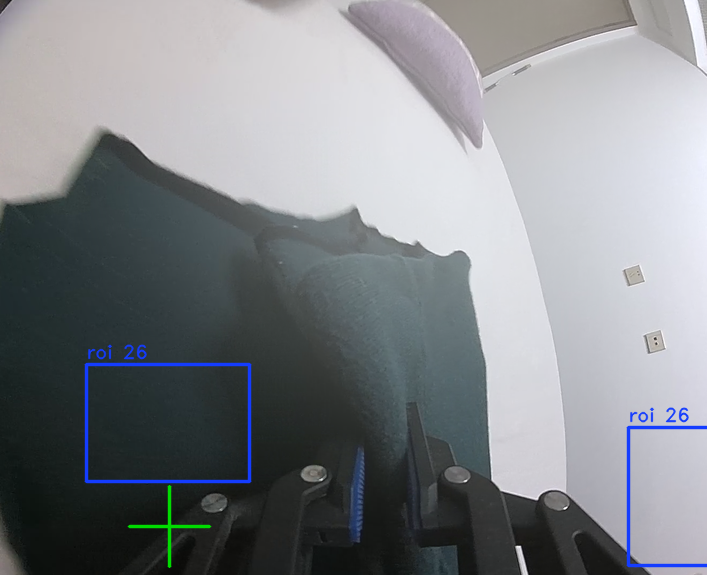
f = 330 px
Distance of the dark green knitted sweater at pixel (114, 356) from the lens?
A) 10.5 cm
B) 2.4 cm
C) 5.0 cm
A
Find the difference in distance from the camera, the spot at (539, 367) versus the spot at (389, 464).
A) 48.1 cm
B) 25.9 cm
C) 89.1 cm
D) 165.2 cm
A
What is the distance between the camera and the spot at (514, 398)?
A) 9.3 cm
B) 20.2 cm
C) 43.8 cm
C
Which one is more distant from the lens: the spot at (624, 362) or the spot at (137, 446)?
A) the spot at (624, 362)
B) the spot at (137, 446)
A
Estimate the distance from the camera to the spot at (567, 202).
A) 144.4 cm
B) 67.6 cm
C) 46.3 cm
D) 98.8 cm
A
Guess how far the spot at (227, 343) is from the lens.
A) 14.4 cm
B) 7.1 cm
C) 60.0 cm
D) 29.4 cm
A
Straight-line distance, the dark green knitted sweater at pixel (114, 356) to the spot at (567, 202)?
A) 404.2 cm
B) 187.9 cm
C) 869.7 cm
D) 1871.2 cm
B
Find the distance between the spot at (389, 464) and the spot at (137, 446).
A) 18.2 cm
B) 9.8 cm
B
